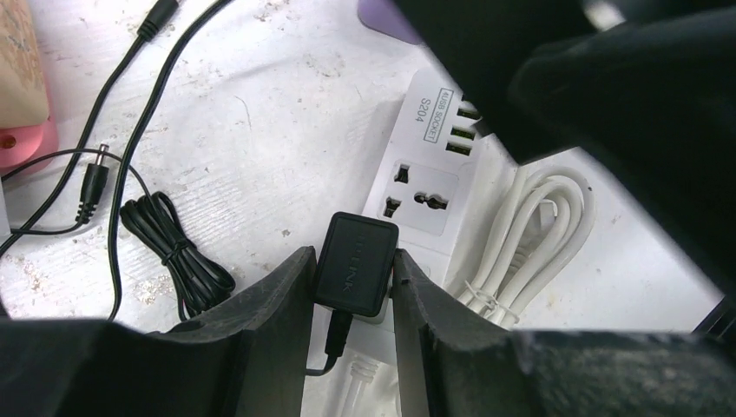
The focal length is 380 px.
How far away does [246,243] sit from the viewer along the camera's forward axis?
0.639ft

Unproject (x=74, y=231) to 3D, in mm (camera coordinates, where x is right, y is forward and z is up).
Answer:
(-132, 168, -8)

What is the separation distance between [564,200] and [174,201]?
224mm

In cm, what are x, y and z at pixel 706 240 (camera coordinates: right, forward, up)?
(6.6, 7.2, -0.5)

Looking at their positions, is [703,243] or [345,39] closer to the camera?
[703,243]

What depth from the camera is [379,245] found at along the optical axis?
0.139m

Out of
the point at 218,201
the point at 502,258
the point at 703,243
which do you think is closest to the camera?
the point at 703,243

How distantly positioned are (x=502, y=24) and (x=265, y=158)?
14.5cm

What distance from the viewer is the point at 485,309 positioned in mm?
217

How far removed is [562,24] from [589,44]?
15mm

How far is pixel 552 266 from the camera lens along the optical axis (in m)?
0.222

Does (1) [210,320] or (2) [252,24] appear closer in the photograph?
(1) [210,320]

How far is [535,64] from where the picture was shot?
0.272 ft

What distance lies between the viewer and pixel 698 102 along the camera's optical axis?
6.2 cm

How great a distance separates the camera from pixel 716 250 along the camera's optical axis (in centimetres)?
7.1

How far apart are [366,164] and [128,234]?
0.422ft

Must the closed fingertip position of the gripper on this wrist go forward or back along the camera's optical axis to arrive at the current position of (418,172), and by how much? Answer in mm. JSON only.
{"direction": "forward", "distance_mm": 58}

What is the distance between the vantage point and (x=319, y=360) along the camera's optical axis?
0.200 m

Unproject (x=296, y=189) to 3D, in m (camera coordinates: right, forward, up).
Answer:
(-0.038, 0.208, 0.013)

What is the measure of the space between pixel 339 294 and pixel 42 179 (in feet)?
0.481

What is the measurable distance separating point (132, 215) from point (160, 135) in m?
0.044

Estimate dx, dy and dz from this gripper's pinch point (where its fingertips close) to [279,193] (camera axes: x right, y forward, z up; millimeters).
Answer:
(-42, 55, 28)

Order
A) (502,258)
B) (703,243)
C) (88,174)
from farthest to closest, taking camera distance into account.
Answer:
(502,258) → (88,174) → (703,243)

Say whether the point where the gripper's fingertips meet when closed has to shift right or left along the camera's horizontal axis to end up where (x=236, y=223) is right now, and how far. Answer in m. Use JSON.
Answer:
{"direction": "left", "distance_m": 0.062}

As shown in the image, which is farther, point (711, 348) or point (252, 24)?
point (252, 24)

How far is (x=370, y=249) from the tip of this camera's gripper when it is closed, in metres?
0.014

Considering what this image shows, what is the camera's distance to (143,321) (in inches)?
6.85
